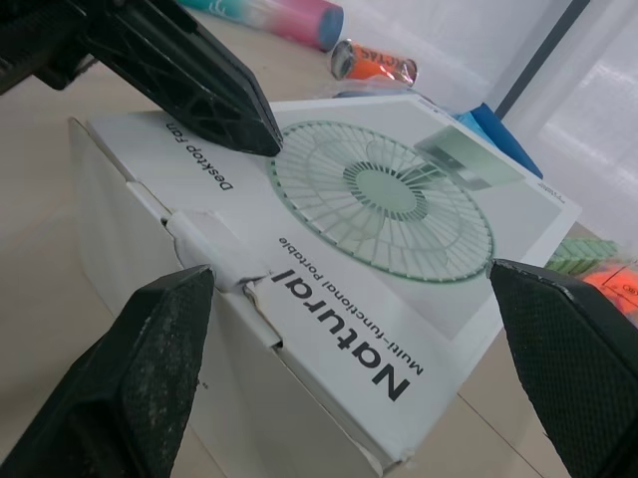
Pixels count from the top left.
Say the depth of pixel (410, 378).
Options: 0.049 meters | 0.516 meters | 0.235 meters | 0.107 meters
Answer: 0.107 meters
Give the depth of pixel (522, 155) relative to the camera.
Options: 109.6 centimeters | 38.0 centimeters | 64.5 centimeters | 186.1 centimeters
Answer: 38.0 centimeters
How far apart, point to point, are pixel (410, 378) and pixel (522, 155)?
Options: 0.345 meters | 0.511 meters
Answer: 0.345 meters
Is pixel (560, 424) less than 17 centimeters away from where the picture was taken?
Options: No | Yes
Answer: Yes
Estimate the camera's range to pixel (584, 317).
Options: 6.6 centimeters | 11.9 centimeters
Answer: 6.6 centimeters
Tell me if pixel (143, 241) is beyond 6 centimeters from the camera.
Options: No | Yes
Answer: Yes
